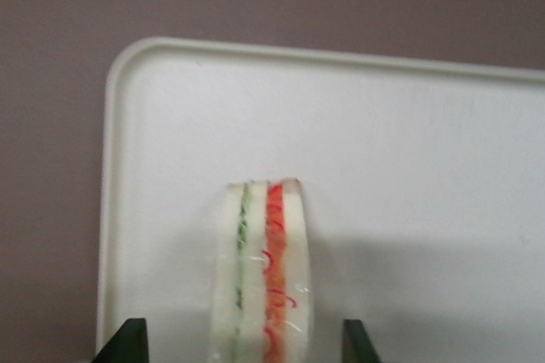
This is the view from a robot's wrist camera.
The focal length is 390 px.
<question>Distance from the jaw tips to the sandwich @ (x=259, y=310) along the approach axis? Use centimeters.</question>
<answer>2.4</answer>
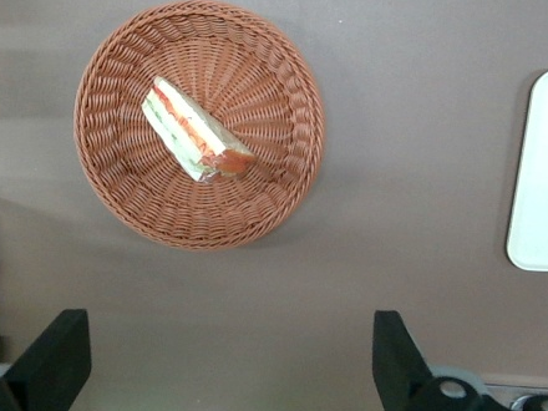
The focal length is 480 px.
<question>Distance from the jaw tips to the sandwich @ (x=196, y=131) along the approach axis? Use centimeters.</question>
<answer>36.1</answer>
